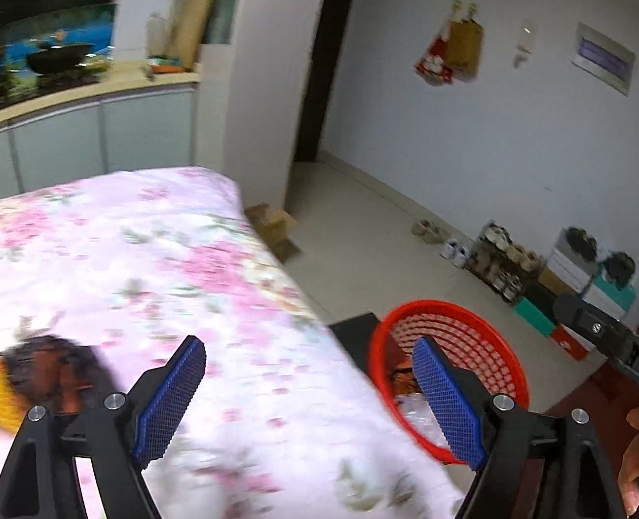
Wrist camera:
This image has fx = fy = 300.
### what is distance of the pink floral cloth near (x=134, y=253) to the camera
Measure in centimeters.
28.8 centimeters

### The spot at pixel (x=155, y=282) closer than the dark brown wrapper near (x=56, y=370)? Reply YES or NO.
NO

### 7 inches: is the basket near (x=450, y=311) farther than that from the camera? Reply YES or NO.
YES

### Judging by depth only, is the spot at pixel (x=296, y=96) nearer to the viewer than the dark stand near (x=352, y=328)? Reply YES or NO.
NO

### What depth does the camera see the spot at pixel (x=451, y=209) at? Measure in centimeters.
188.8 centimeters

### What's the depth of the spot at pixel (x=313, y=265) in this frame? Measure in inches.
55.7 inches

